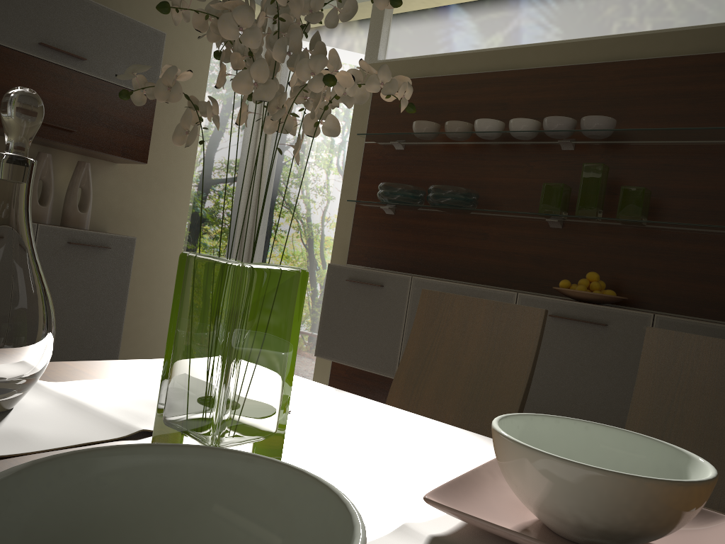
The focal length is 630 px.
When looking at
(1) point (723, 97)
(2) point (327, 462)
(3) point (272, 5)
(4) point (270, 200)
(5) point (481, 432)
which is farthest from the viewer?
(4) point (270, 200)

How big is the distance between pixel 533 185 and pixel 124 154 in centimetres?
231

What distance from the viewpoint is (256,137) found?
194 inches

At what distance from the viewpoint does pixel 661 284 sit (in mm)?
2932

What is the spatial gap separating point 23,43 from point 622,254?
124 inches

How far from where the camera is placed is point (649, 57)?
10.1 ft

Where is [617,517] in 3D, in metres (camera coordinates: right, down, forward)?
(0.24, 0.23, 0.59)

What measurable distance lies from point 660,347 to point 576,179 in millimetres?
2051

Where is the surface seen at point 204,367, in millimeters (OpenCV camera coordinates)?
(-172, 104, 681)

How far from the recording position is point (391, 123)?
3.99 metres

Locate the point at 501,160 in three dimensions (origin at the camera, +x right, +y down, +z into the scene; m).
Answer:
(0.77, -0.62, 3.50)

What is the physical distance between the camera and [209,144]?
4.61m

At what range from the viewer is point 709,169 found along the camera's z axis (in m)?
2.85

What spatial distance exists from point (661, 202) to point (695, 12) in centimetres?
98

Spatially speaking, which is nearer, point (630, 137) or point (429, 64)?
point (630, 137)

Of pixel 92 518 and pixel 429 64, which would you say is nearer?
pixel 92 518

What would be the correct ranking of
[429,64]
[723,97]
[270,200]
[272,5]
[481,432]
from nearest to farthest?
[272,5] → [481,432] → [723,97] → [429,64] → [270,200]

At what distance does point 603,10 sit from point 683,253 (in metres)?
1.41

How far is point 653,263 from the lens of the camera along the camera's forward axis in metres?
2.96

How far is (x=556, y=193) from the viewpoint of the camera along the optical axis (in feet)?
10.1

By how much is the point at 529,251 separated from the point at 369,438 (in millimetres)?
2549

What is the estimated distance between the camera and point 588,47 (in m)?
3.29

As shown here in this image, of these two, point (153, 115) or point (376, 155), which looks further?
point (376, 155)
